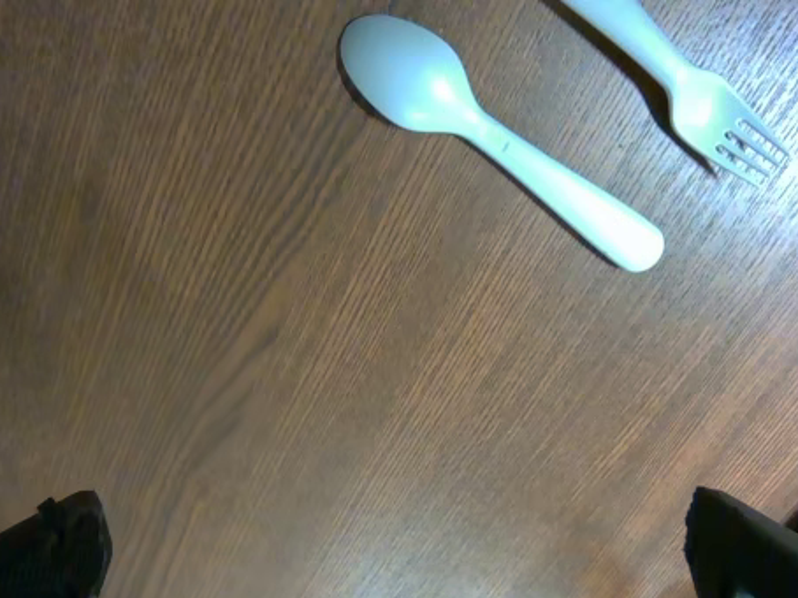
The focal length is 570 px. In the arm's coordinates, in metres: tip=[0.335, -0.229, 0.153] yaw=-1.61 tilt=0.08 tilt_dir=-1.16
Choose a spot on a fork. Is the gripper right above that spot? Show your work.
Fork: at (714, 122)
Going straight down, the gripper lands at: (357, 251)
Error right in the picture: about 0.143 m
Error up in the picture: about 0.054 m
Picture right, in the arm's axes = (cos(yaw), sin(yaw)) = (cos(-1.61), sin(-1.61)) = (-0.039, -0.999)
Picture up, in the arm's axes = (-sin(yaw), cos(yaw)) = (0.999, -0.039)
Move = error right * picture right + error up * picture up = 0.143 * (-0.039, -0.999) + 0.054 * (0.999, -0.039) = (0.048, -0.145) m
Goal = tip + move = (0.335, -0.229) + (0.048, -0.145) = (0.383, -0.374) m
Length of the move = sqrt(0.048^2 + (-0.145)^2) = 0.153 m
Lined up (within 0.02 m)? 0.153 >= 0.02, so no
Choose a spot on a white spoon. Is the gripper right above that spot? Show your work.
White spoon: at (406, 71)
Going straight down, the gripper lands at: (357, 251)
Error right in the picture: about 0.019 m
Error up in the picture: about 0.071 m
Picture right, in the arm's axes = (cos(yaw), sin(yaw)) = (cos(-1.61), sin(-1.61)) = (-0.039, -0.999)
Picture up, in the arm's axes = (-sin(yaw), cos(yaw)) = (0.999, -0.039)
Move = error right * picture right + error up * picture up = 0.019 * (-0.039, -0.999) + 0.071 * (0.999, -0.039) = (0.070, -0.022) m
Goal = tip + move = (0.335, -0.229) + (0.070, -0.022) = (0.405, -0.251) m
Length of the move = sqrt(0.070^2 + (-0.022)^2) = 0.073 m
Lined up (within 0.02 m)? 0.073 >= 0.02, so no
